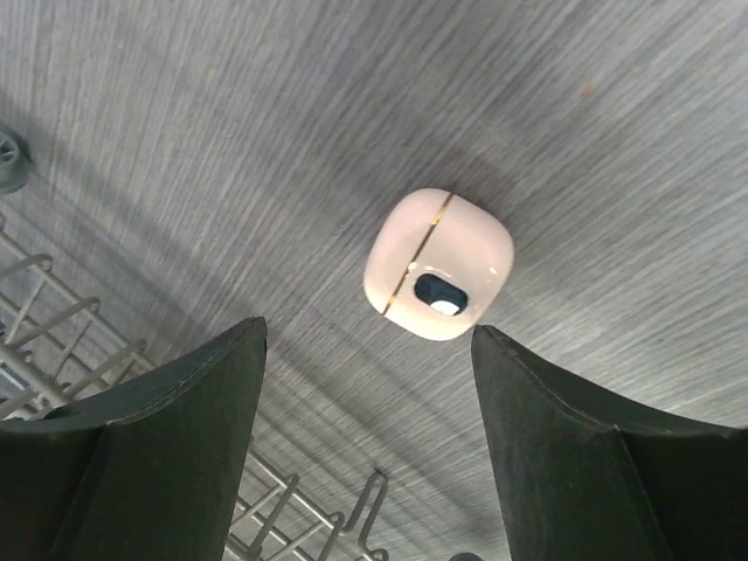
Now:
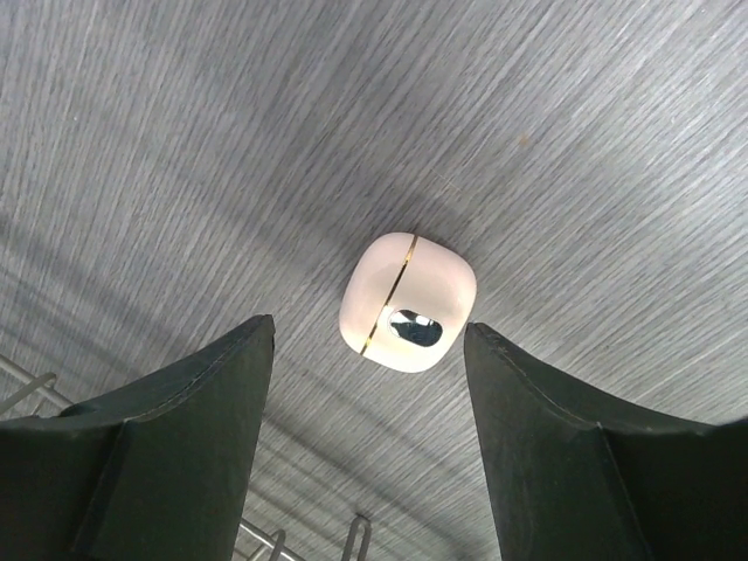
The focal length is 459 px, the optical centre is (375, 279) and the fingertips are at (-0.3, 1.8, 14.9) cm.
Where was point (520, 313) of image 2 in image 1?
[562, 291]
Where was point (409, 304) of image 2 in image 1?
[435, 269]
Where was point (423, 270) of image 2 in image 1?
[454, 234]
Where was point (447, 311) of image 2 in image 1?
[477, 281]
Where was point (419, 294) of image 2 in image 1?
[447, 260]
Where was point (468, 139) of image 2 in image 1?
[521, 86]
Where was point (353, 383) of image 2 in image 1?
[379, 343]
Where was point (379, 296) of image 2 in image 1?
[404, 258]
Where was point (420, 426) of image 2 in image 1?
[444, 394]
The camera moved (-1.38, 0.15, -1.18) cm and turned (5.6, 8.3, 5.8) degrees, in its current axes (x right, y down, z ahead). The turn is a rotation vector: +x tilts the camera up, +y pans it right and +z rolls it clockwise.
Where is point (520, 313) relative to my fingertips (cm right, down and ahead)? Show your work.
Same point in image 1: (562, 291)
Lens distortion: small
Corrected for the turn = (562, 291) rotated by (-5.6, -8.3, -5.8) degrees = (492, 320)
Shift in x = 492 − 520 = -28 px
Pixels from centre = 492 − 375 = 117 px
Depth = (focal length × move right − pixels from centre × move ahead) ÷ shift = (459 × (-1.38) − 117 × (-1.18)) ÷ (-28) = (-633.42 − (-138.06)) ÷ (-28) = -495.36 ÷ (-28) = 17.7 cm
Right of the camera = (x − centre x) × depth ÷ focal length = (520 − 375) × 17.7 ÷ 459 = 5.6 cm
Down from the camera = (y − centre y) × depth ÷ focal length = (313 − 279) × 17.7 ÷ 459 = 1.3 cm
From the fingertips = (right, down, depth) − fingertips = (5.6, 1.3, 17.7) − (-0.3, 1.8, 14.9) = (5.9, -0.5, 2.8) cm
Between the fingers? no
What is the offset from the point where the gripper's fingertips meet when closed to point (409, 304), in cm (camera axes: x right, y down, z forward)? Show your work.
Same point in image 1: (435, 269)
Lens distortion: small
Corrected for the turn = (435, 269) rotated by (-5.6, -8.3, -5.8) degrees = (369, 311)
Shift in x = 369 − 409 = -40 px
Pixels from centre = 369 − 375 = -6 px
Depth = (focal length × move right − pixels from centre × move ahead) ÷ shift = (459 × (-1.38) − (-6) × (-1.18)) ÷ (-40) = (-633.42 − 7.08) ÷ (-40) = -640.5 ÷ (-40) = 16.0 cm
Right of the camera = (x − centre x) × depth ÷ focal length = (409 − 375) × 16.0 ÷ 459 = 1.2 cm
Down from the camera = (y − centre y) × depth ÷ focal length = (304 − 279) × 16.0 ÷ 459 = 0.9 cm
From the fingertips = (right, down, depth) − fingertips = (1.2, 0.9, 16.0) − (-0.3, 1.8, 14.9) = (1.5, -0.9, 1.1) cm
Between the fingers? maybe
